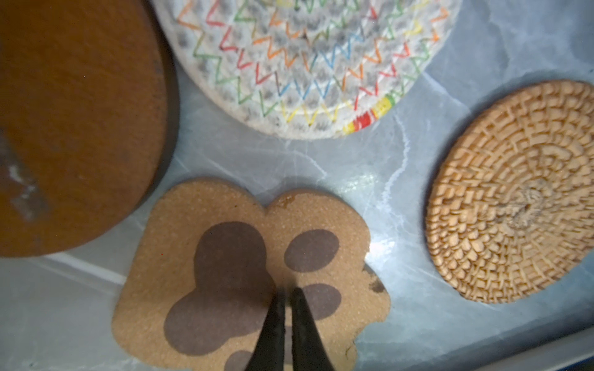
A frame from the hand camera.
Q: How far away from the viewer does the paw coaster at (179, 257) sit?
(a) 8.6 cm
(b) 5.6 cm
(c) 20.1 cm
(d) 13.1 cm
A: a
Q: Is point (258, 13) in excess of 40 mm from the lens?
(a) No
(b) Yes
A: b
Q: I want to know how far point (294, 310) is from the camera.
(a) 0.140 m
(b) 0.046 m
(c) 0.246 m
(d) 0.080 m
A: d
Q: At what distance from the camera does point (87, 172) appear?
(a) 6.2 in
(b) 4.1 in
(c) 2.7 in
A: c
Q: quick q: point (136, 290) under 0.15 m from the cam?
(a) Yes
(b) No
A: a
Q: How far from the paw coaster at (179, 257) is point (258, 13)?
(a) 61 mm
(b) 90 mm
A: b
